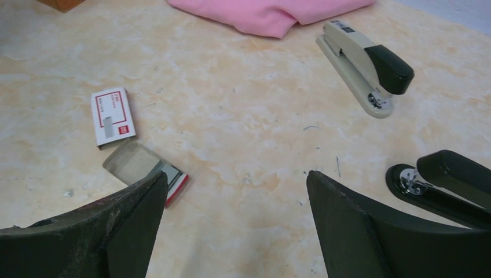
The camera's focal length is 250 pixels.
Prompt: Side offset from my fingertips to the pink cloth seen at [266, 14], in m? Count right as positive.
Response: 0.034

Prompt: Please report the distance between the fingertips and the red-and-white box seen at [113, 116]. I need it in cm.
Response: 19.0

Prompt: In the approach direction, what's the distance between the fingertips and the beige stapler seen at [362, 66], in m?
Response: 0.189

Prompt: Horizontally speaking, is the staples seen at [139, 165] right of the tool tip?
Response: No.

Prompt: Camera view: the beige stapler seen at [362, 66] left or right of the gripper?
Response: right

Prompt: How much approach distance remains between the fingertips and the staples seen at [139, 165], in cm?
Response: 6.4

